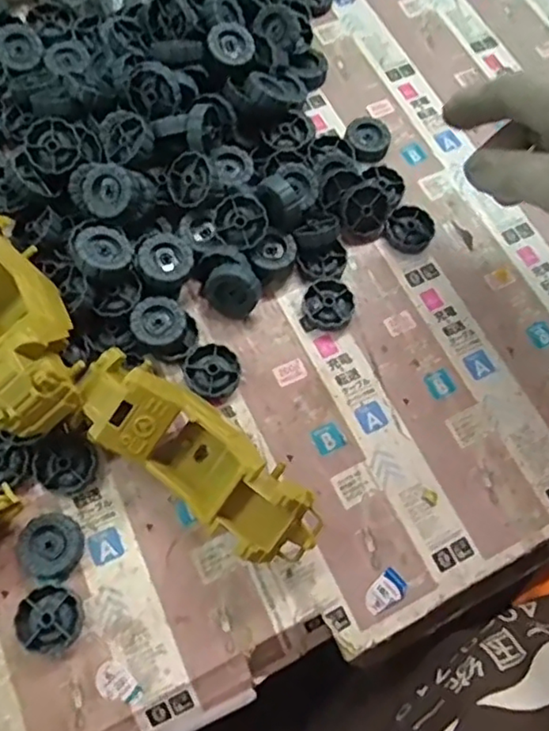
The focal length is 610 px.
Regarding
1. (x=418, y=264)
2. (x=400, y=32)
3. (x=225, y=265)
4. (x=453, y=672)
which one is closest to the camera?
(x=453, y=672)

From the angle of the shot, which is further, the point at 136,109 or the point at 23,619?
the point at 136,109

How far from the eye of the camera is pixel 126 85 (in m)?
0.467

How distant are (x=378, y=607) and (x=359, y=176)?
0.313 m

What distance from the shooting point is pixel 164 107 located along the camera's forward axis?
45.9cm

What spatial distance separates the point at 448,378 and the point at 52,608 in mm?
307

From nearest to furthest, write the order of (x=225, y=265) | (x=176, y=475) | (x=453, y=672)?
(x=453, y=672)
(x=176, y=475)
(x=225, y=265)

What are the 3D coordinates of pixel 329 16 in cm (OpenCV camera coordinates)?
(5.1, -32.4, 56.7)

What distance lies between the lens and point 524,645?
1.154ft

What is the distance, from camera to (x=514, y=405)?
448mm

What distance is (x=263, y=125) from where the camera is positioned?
495mm

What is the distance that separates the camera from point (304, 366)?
449mm

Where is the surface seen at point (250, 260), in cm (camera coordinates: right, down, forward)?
(-1.8, -7.7, 45.1)

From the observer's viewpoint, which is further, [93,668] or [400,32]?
[400,32]

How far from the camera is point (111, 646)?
0.377 metres

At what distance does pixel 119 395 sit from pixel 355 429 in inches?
6.55

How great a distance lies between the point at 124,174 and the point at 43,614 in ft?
0.963

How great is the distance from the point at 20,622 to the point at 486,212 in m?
0.448

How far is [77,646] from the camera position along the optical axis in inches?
14.80

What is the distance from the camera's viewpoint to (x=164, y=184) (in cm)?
46.3

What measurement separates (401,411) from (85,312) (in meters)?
0.234

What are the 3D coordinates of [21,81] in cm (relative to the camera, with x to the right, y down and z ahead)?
(-20.5, -23.0, 49.8)

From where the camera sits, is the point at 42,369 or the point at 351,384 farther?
the point at 351,384
